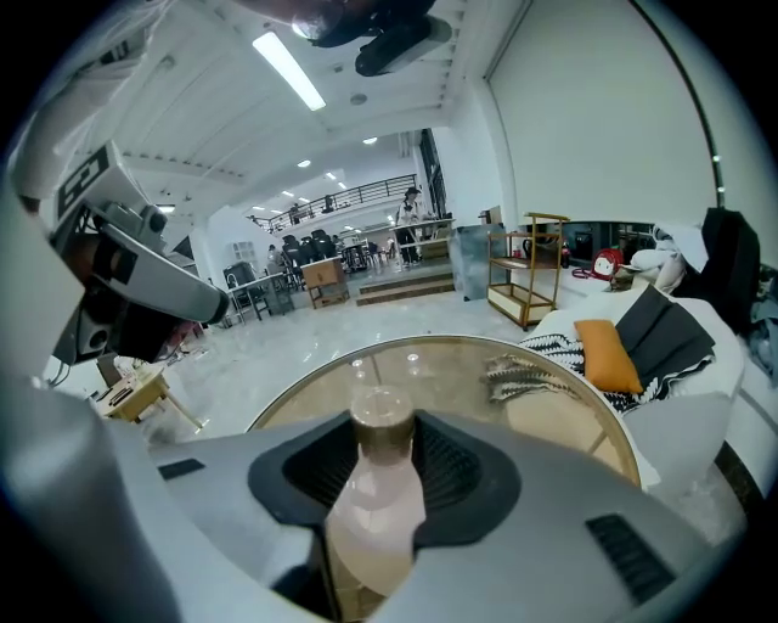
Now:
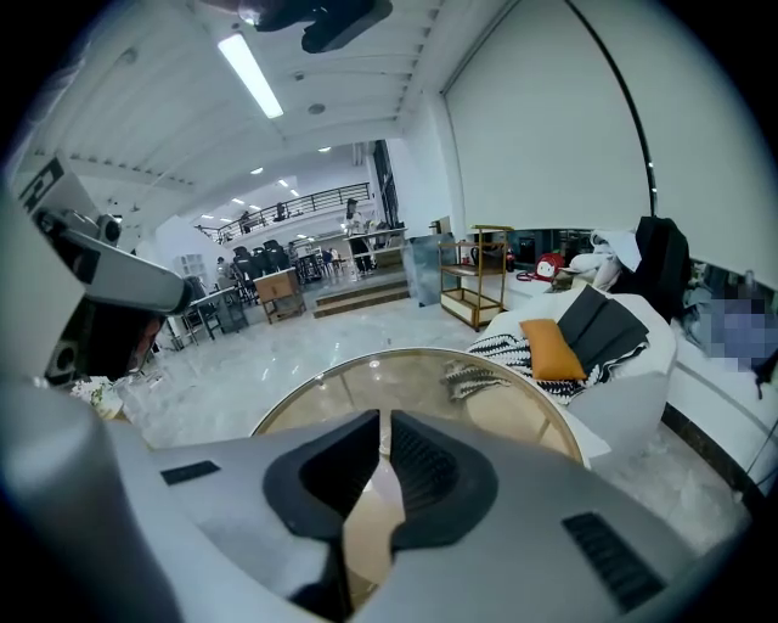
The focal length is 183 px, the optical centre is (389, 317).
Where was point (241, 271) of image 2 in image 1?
[290, 259]
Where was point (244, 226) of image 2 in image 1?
[294, 218]
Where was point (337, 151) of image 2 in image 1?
[382, 142]
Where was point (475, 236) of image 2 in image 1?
[528, 227]
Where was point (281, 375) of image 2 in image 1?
[319, 357]
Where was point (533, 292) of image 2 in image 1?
[588, 291]
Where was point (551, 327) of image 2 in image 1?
[608, 330]
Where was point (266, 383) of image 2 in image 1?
[304, 364]
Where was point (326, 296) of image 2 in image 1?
[369, 285]
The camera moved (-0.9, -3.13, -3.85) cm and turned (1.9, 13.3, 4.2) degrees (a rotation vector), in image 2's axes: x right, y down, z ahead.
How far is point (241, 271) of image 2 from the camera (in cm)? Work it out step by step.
Match in image 1: (290, 259)
Lens distortion: too large to triangulate
Depth ≈ 285.3 cm
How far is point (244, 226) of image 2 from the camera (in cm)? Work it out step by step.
Match in image 1: (294, 218)
Lens distortion: too large to triangulate
Depth ≈ 412.0 cm
